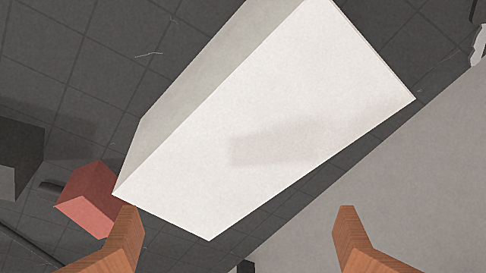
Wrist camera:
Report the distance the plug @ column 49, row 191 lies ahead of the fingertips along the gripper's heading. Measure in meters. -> 0.097 meters.
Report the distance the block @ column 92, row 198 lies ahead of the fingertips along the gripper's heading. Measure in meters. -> 0.072 meters.
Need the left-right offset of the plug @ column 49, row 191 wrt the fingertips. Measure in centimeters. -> Left: 16.0 centimeters.
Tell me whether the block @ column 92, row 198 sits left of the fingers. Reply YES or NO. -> YES.
